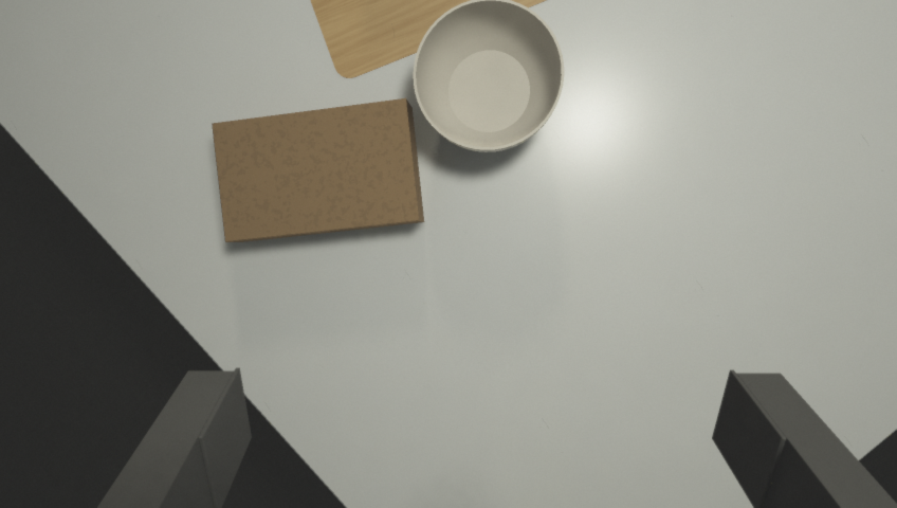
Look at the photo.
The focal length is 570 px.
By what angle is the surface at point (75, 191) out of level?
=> 0 degrees
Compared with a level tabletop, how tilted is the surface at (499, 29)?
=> 59 degrees
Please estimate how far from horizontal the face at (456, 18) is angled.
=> 84 degrees
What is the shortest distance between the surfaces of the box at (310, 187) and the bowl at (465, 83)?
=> 1.1 cm
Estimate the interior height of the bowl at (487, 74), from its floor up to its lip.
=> 4.4 cm
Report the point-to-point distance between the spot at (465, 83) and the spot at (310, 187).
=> 13.6 cm
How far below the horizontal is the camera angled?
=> 85 degrees
